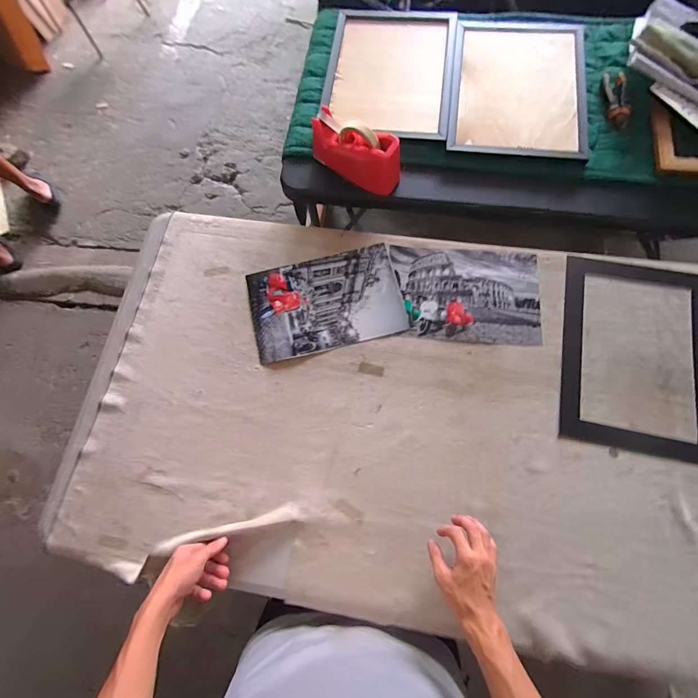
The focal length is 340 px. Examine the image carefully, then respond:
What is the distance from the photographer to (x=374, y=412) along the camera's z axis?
639mm

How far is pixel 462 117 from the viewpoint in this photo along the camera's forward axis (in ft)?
2.625

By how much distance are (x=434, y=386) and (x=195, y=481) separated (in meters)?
0.471

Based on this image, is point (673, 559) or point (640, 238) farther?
point (640, 238)

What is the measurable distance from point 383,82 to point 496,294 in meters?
0.616

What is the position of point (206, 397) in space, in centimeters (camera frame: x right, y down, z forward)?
(-27.6, 9.3, 66.0)

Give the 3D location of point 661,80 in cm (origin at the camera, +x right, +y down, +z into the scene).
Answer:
(69.6, -59.9, 75.9)

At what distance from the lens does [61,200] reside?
71.78 inches

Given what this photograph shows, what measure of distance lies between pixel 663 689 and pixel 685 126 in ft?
5.320

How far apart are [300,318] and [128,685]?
55.8cm

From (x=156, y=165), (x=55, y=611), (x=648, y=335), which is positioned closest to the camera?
(x=648, y=335)

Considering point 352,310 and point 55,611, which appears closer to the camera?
point 352,310

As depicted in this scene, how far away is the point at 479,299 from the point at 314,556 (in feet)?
1.844

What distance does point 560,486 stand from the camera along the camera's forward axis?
0.587 metres

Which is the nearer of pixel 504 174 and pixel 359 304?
pixel 359 304

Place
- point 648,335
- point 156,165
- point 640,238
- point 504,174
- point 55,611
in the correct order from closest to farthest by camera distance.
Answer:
point 648,335 < point 504,174 < point 640,238 < point 55,611 < point 156,165

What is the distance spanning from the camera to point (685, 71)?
2.475ft

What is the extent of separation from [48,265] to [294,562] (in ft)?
6.165

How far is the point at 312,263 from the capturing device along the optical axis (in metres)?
0.732

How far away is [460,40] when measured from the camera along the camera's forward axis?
0.866 meters

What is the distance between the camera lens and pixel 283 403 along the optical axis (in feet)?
2.151

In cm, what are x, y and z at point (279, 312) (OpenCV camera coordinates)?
(-14.3, -7.6, 70.3)

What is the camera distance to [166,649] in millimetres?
1083
